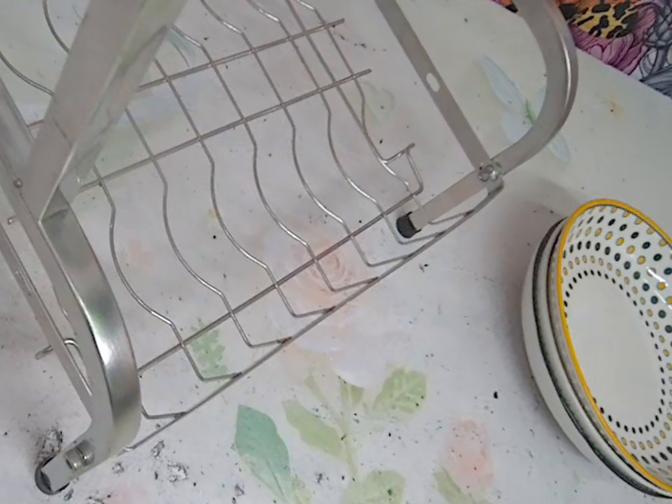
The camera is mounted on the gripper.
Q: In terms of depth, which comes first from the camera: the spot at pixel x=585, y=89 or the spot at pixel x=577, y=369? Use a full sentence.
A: Looking at the spot at pixel x=585, y=89 and the spot at pixel x=577, y=369, what sits nearer the lens is the spot at pixel x=577, y=369.
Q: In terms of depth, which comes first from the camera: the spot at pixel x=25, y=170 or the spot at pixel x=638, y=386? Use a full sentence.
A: Looking at the spot at pixel x=25, y=170 and the spot at pixel x=638, y=386, what sits nearer the lens is the spot at pixel x=25, y=170.
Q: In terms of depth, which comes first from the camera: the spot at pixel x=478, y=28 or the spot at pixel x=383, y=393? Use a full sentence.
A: Looking at the spot at pixel x=478, y=28 and the spot at pixel x=383, y=393, what sits nearer the lens is the spot at pixel x=383, y=393.
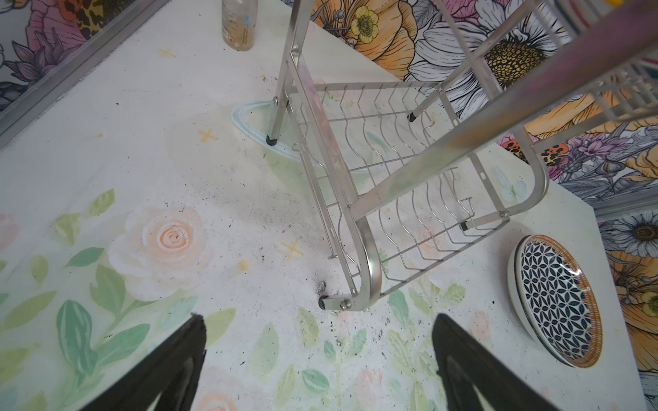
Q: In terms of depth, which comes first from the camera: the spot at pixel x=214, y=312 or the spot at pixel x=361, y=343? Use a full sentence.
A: Looking at the spot at pixel x=214, y=312 and the spot at pixel x=361, y=343, what sits nearer the lens is the spot at pixel x=214, y=312.
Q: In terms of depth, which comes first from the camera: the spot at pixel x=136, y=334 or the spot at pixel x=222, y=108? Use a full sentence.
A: Looking at the spot at pixel x=136, y=334 and the spot at pixel x=222, y=108, what sits nearer the lens is the spot at pixel x=136, y=334.
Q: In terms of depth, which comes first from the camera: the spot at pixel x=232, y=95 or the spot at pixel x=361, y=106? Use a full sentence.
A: Looking at the spot at pixel x=232, y=95 and the spot at pixel x=361, y=106, what sits nearer the lens is the spot at pixel x=232, y=95.
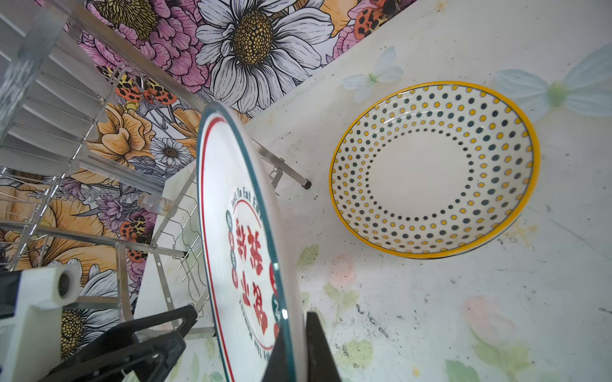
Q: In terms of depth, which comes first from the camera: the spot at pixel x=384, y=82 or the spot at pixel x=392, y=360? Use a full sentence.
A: Looking at the spot at pixel x=384, y=82 and the spot at pixel x=392, y=360, what sits nearer the lens is the spot at pixel x=392, y=360.
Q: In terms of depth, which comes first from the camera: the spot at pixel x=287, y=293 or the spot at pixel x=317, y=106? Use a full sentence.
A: Looking at the spot at pixel x=287, y=293 and the spot at pixel x=317, y=106, what sits nearer the lens is the spot at pixel x=287, y=293.
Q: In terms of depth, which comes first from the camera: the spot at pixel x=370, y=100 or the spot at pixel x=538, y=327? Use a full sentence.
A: Looking at the spot at pixel x=370, y=100 and the spot at pixel x=538, y=327, what sits nearer the lens is the spot at pixel x=538, y=327.
